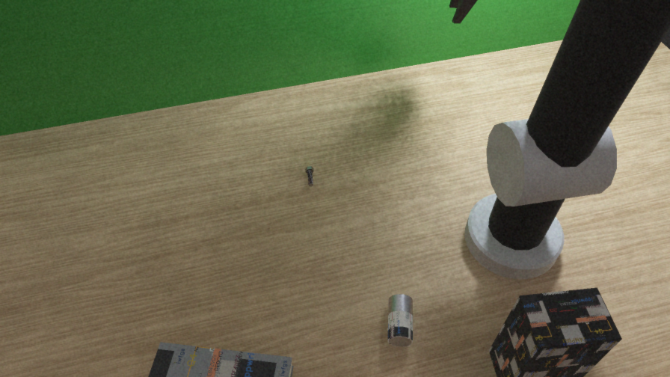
From the camera's viewpoint, the closer of the box @ column 554, row 335 and the battery @ column 400, row 320 is the box.
The estimated depth of the spot at column 483, row 257 from the camera is 75 cm.
The distance between the lens and the spot at column 530, row 374 is 59 cm.
From the box @ column 554, row 335 to the spot at column 137, row 342 it is 52 cm.
In camera coordinates, the spot at column 554, row 237 has a depth of 76 cm.
distance from the spot at column 554, row 237 to the battery @ column 400, row 320 is roughly 27 cm
The distance between the lens and the spot at column 504, row 268 is 74 cm.
